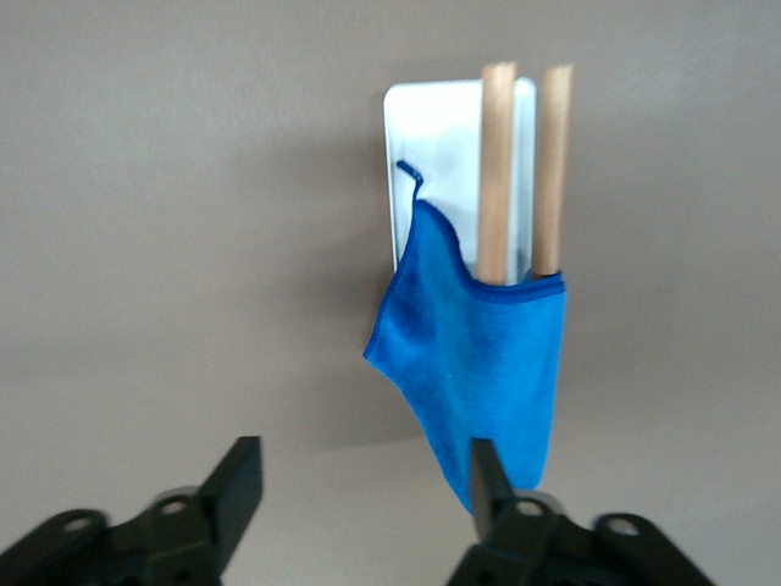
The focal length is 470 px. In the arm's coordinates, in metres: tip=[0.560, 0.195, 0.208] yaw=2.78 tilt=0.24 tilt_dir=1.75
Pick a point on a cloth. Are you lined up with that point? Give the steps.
Cloth: at (467, 347)
Where the gripper would land: (345, 300)
Error right in the picture ≈ 0.067 m
Error up in the picture ≈ 0.001 m
Picture right, in the arm's axes = (cos(yaw), sin(yaw)) = (cos(2.78), sin(2.78)) = (-0.935, 0.354)
Picture up, in the arm's axes = (-sin(yaw), cos(yaw)) = (-0.354, -0.935)
Move = error right × picture right + error up × picture up = 0.067 × (-0.935, 0.354) + 0.001 × (-0.354, -0.935) = (-0.063, 0.023) m
Target = tip + move = (0.560, 0.195) + (-0.063, 0.023) = (0.497, 0.218) m
Distance to move = √((-0.063)² + 0.023²) = 0.067 m
Lined up (within 0.02 m)? 0.067 ≥ 0.02, so no
